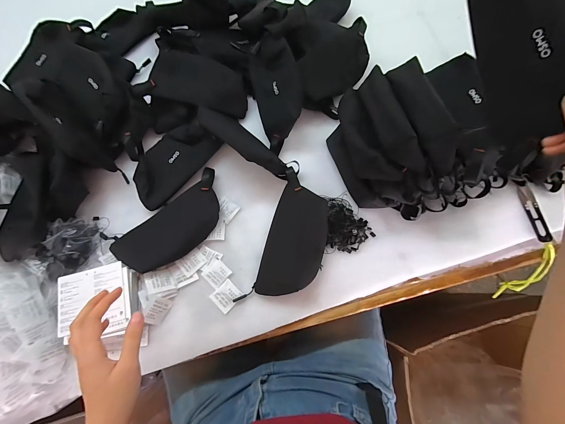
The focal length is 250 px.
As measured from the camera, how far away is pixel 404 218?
460mm

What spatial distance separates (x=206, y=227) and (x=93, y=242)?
7.73 inches

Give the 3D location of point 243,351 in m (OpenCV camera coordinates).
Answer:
(-0.075, 0.270, 0.489)

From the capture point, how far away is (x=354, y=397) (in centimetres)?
39.1

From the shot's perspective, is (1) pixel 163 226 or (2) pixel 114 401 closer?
(2) pixel 114 401

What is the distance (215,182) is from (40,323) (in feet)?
1.151

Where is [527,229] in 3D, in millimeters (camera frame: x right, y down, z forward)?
(418, 30, 432)

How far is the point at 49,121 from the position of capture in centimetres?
41.2

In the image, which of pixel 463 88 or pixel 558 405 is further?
pixel 463 88

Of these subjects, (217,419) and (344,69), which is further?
(344,69)

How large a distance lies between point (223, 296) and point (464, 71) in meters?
0.531

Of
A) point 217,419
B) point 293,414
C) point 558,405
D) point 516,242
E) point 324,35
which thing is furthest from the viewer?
point 324,35

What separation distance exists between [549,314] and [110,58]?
2.727 ft

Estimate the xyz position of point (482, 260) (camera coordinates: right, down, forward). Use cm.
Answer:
(34.3, 8.4, 43.6)

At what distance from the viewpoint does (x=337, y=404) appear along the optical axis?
350mm

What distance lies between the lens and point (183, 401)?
43.8 cm

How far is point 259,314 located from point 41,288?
366mm

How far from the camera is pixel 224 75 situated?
51.6 centimetres

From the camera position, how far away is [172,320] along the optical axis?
16.43 inches

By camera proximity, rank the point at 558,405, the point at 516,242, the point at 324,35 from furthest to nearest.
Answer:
the point at 324,35, the point at 516,242, the point at 558,405

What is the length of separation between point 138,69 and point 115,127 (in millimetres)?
194

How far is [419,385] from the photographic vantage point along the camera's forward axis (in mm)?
968

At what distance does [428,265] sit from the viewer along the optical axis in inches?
17.14
